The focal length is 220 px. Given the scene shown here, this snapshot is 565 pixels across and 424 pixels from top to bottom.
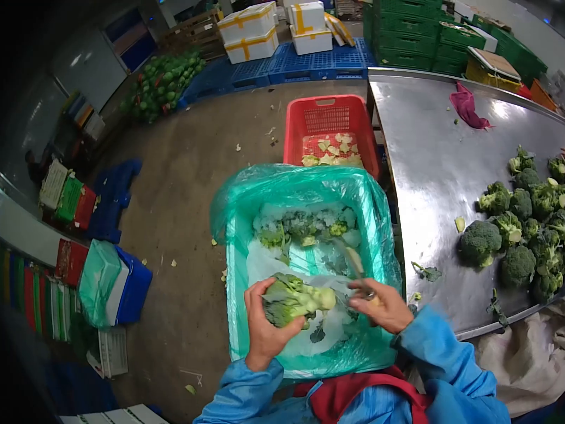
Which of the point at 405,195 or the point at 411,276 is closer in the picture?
the point at 411,276

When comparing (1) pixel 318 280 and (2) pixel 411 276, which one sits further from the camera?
(1) pixel 318 280

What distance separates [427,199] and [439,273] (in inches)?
8.87

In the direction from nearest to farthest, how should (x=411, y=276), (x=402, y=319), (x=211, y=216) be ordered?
(x=402, y=319) < (x=411, y=276) < (x=211, y=216)

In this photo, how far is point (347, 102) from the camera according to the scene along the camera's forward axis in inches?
42.24

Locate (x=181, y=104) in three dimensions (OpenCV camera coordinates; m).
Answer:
(-1.368, -1.374, 2.361)

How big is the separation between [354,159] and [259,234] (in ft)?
2.478

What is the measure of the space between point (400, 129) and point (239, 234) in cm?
65.6

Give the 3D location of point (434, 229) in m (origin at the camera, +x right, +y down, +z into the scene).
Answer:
(0.430, 0.051, 0.505)

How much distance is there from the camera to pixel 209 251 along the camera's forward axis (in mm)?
1464

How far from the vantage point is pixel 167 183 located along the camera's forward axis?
182.1 centimetres

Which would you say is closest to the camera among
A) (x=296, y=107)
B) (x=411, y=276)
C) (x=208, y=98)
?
(x=411, y=276)

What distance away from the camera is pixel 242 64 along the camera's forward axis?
218.7 centimetres

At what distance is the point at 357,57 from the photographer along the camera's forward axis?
70.13 inches

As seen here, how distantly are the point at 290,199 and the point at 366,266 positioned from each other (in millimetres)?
279

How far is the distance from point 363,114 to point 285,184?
0.685 m

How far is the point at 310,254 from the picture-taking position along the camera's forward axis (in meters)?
0.735

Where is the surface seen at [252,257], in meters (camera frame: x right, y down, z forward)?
(-0.090, 0.133, 0.626)

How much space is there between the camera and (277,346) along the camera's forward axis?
11.37 inches

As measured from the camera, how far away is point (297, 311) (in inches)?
12.54

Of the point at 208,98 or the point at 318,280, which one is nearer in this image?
the point at 318,280

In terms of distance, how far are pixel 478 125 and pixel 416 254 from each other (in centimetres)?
63.7

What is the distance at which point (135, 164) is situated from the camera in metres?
2.211
